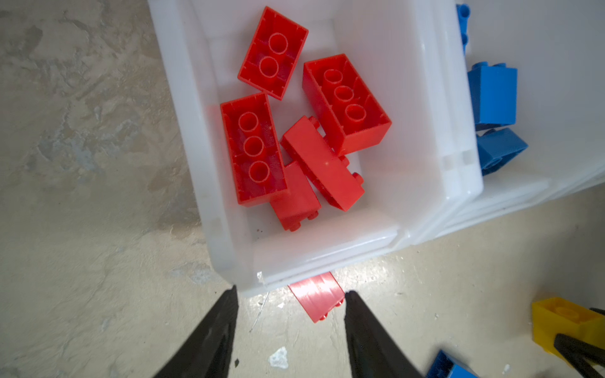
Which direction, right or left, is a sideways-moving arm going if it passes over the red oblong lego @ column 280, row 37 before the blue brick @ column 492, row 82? right
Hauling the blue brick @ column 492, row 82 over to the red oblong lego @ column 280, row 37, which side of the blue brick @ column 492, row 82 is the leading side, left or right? left
